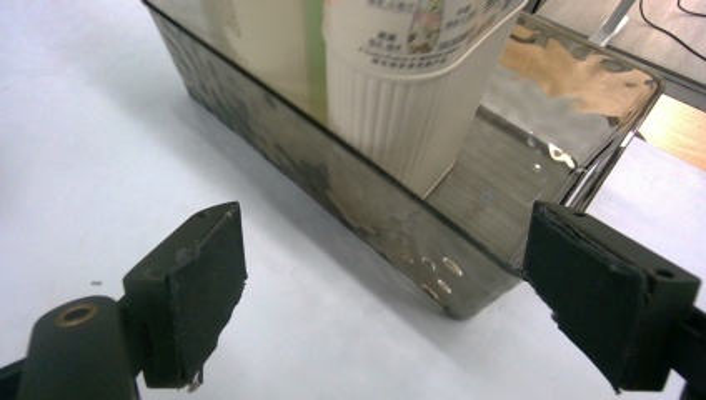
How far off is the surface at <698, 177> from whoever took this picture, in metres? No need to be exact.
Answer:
approximately 0.25m
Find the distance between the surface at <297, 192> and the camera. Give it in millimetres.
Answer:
approximately 235mm
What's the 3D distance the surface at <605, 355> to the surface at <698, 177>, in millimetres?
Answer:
approximately 266mm
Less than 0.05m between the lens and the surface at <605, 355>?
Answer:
no
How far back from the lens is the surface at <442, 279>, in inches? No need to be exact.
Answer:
approximately 7in
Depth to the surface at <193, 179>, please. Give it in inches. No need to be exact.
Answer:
approximately 9in
